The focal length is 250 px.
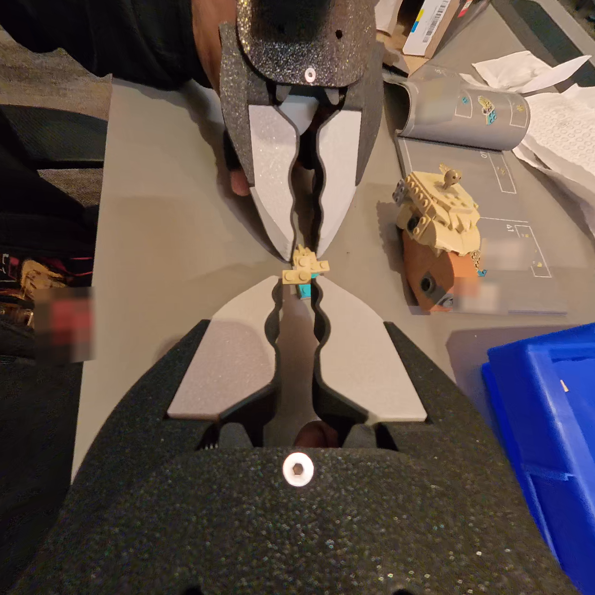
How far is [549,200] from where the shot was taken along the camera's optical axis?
0.877 ft

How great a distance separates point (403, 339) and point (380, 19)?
1.449ft

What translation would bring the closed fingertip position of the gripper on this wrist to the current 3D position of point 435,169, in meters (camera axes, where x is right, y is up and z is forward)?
(0.138, 0.118, 0.105)

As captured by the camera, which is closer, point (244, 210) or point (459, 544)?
point (459, 544)

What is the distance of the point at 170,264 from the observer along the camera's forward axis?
0.572 ft

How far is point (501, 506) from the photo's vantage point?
4.9cm

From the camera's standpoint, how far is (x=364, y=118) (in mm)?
151

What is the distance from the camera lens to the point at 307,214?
20.9 cm

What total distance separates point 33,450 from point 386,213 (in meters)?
0.296

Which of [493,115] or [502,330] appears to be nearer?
[502,330]

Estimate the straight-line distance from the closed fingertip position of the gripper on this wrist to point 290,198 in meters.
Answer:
0.055

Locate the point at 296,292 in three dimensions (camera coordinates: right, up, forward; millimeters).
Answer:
(-1, 3, 178)

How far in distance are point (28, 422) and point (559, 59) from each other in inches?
30.36

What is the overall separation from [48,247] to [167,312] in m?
0.122

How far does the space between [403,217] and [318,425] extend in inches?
6.77

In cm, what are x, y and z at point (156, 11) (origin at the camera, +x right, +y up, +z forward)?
(-9.3, 18.9, 16.5)

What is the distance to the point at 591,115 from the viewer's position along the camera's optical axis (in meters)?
0.295

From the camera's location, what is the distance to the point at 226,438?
0.189ft

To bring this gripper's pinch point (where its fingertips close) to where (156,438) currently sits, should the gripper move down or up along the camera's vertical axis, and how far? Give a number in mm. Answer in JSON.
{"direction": "down", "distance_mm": 42}

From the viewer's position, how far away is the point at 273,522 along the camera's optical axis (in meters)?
0.043

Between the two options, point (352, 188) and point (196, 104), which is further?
point (196, 104)

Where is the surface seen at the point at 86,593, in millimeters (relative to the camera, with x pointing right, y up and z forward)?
(-30, -43, 36)

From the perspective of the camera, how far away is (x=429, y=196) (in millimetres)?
166

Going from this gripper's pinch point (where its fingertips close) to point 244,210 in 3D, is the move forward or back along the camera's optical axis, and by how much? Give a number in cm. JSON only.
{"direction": "forward", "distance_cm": 5.6}

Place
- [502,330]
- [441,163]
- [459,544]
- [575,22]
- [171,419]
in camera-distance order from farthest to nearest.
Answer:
[575,22] → [441,163] → [502,330] → [171,419] → [459,544]

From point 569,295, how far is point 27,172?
458 mm

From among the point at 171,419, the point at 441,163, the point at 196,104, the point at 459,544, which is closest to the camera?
the point at 459,544
